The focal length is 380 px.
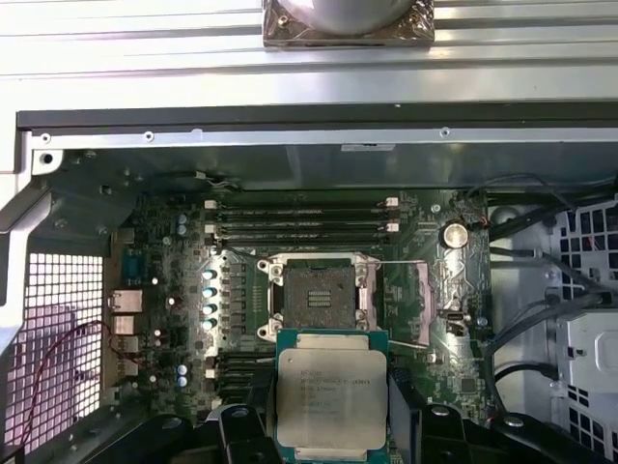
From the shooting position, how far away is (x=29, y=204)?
0.625 ft

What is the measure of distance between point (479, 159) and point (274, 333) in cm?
19.9

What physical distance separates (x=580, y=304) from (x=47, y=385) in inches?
13.18

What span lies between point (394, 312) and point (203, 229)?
0.17 m

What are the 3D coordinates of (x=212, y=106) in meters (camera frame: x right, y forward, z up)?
(-0.044, 0.179, 0.061)

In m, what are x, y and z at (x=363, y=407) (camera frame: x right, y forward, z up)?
(0.022, 0.149, -0.067)

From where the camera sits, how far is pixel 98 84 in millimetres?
360

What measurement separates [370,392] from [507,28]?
364 millimetres

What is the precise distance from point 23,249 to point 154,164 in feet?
0.30

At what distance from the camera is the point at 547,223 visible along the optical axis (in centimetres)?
33.4

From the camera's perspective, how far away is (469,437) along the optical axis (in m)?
0.11

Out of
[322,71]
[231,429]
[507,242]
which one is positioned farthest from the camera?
[322,71]

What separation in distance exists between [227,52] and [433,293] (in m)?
0.29

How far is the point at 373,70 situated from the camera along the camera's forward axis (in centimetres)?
35.7

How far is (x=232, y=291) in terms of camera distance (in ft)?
1.03

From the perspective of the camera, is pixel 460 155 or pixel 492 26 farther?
pixel 492 26

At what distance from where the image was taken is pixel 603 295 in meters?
0.26

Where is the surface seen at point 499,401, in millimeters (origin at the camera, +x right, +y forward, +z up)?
(154, 302, -131)

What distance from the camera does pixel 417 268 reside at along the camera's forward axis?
319mm

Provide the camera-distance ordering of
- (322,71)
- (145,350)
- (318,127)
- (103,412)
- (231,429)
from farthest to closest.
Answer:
(322,71)
(145,350)
(103,412)
(318,127)
(231,429)

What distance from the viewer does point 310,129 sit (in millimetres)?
178

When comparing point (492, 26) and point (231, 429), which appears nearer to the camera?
point (231, 429)

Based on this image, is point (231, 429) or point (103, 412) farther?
point (103, 412)
